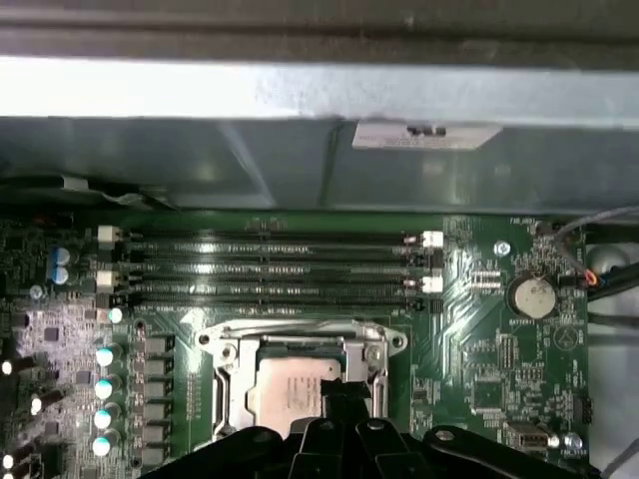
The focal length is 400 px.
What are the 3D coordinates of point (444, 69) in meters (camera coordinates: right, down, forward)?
(0.015, -0.021, 0.047)

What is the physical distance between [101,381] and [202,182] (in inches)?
4.25

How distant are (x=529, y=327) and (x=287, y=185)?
143 mm

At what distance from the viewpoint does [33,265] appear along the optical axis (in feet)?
0.629

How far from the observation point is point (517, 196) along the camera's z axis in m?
0.155

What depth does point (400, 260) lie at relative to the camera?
7.53 inches

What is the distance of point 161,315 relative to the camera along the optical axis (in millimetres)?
191

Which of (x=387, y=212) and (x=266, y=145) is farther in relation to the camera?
(x=387, y=212)

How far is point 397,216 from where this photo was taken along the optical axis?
0.194 meters

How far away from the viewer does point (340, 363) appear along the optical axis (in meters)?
0.186

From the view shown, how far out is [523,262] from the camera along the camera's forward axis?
0.644 ft

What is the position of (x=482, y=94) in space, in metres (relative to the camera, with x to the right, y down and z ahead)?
(0.020, -0.018, 0.048)

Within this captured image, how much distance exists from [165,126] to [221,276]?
10.9 cm

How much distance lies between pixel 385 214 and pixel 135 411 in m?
0.154

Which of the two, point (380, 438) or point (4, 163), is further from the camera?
point (4, 163)

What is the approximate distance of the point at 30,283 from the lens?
191mm
